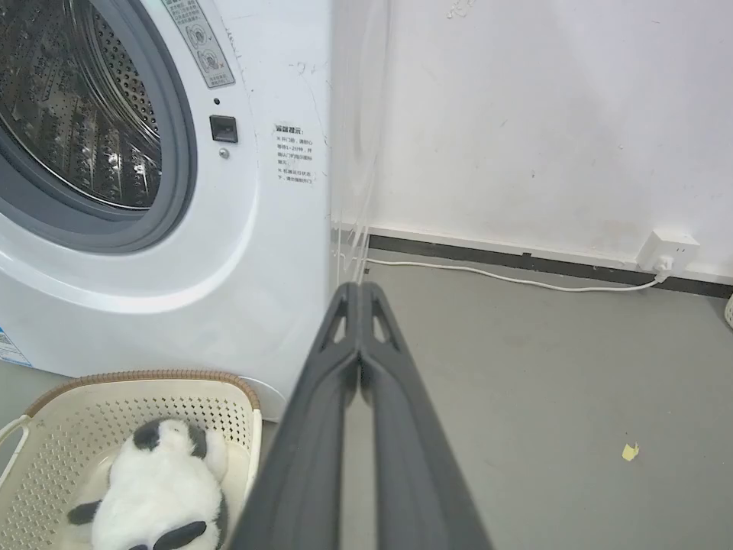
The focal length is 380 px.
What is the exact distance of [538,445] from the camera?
0.625 m

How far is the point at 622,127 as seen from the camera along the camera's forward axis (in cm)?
74.0

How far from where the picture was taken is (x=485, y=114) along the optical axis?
0.758 metres

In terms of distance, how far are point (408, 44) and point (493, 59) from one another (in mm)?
163

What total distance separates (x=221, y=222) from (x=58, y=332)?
0.370 m

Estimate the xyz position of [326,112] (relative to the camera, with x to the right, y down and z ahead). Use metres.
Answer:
(-0.030, -0.122, 0.276)

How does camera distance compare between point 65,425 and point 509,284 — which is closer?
point 65,425

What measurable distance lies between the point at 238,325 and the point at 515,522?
0.476 metres

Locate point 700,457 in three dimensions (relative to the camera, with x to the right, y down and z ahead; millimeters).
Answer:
(559, 307, 625)

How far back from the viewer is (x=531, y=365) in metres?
0.749

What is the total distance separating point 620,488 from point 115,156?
97.2 cm

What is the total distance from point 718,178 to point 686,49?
0.288 m

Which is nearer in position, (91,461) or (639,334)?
(91,461)

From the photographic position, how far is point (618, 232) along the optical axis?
876 millimetres

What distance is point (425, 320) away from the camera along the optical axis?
2.691 ft

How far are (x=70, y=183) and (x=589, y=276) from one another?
107.3 cm

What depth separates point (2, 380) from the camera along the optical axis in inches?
24.61

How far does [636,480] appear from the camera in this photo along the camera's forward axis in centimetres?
59.1

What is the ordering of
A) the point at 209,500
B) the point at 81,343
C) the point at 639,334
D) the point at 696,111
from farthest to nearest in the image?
1. the point at 639,334
2. the point at 696,111
3. the point at 81,343
4. the point at 209,500

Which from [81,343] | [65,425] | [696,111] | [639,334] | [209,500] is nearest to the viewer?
[209,500]

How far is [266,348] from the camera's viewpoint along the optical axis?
46.1 centimetres

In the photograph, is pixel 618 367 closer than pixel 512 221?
Yes

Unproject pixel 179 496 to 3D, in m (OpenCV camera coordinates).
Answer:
(-0.212, 0.251, 0.409)
